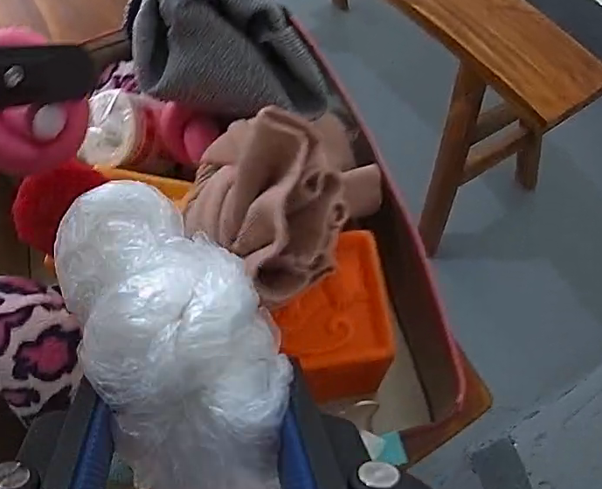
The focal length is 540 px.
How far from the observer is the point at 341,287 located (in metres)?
0.198

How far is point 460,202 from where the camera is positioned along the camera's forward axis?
3.820ft

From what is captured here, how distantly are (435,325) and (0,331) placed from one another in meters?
0.161

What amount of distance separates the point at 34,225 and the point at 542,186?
121.8 cm

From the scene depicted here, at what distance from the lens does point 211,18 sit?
0.596 ft

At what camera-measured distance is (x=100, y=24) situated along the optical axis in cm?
37.5

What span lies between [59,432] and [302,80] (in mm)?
168

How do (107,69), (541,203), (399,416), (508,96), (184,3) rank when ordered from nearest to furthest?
(184,3) → (399,416) → (107,69) → (508,96) → (541,203)

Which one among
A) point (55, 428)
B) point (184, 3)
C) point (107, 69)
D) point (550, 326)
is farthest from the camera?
point (550, 326)

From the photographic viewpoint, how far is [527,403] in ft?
3.091

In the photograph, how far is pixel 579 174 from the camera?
3.929 feet

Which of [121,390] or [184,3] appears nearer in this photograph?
[121,390]

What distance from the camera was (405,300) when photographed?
22.1 cm

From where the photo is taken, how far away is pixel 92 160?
22.7 cm

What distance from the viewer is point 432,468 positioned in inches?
35.11

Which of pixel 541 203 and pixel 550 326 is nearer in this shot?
pixel 550 326

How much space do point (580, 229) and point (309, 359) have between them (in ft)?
3.752

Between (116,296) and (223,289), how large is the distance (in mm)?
20

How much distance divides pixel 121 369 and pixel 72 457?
0.065 feet

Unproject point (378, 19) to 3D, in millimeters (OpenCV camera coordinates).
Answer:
(254, -660, 1501)

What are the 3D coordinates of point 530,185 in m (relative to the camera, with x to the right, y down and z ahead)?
(0.543, -0.131, 1.172)

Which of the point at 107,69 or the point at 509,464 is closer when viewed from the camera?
the point at 107,69

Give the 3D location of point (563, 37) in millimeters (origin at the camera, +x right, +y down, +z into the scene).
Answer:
(469, -344, 803)
